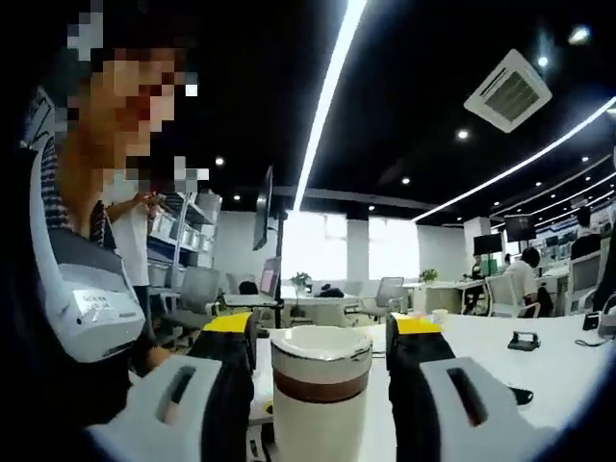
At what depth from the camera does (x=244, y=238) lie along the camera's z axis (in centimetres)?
450.7

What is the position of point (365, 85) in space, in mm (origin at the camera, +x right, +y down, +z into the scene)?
(547, -1615, 1858)

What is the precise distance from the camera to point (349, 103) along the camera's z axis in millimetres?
2162

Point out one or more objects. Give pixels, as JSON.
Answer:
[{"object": "cup lid", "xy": [320, 348]}]

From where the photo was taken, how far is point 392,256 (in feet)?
16.432

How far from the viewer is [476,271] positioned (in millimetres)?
3182

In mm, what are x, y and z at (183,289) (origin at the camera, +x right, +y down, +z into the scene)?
(-1425, 665, 1749)

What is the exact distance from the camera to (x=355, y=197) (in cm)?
444.0

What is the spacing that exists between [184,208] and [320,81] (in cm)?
213.7

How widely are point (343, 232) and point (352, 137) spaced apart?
2.721 metres

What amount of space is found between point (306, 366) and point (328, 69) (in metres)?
2.091

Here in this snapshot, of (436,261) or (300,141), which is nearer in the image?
(300,141)

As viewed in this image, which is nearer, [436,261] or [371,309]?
[371,309]

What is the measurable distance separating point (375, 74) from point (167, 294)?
3.121 metres

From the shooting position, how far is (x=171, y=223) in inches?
71.89

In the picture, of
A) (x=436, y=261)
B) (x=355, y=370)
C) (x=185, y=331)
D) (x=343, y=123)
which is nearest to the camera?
(x=355, y=370)

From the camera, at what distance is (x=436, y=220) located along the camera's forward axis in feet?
17.291

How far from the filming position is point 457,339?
527 mm
